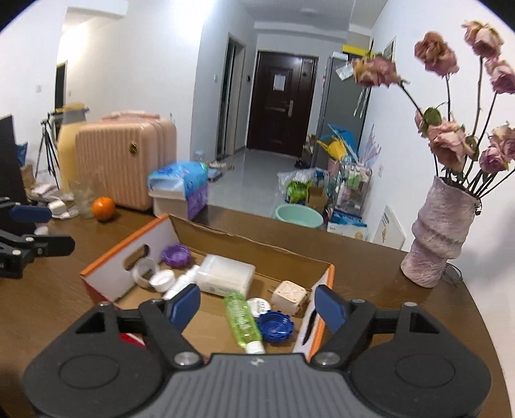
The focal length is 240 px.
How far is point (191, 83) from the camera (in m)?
2.226
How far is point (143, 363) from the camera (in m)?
0.050
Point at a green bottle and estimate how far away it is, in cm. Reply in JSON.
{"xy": [242, 320], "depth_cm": 30.6}
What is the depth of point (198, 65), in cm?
215.3
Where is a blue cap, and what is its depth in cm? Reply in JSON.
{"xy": [276, 326], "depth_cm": 31.4}
